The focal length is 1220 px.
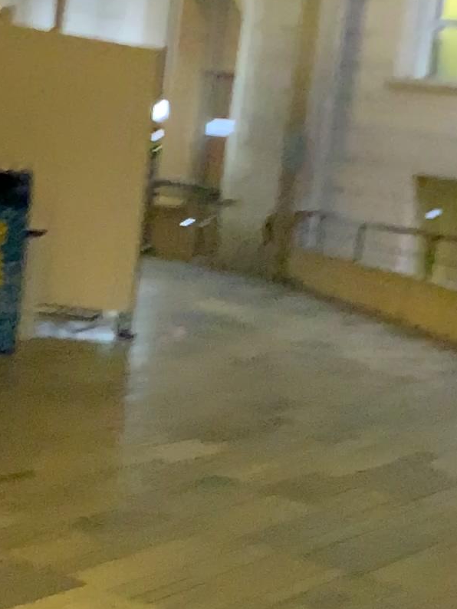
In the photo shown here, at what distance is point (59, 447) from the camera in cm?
471

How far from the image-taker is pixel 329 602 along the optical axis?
3.40 meters

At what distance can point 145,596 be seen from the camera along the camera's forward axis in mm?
3259

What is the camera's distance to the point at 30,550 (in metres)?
3.49
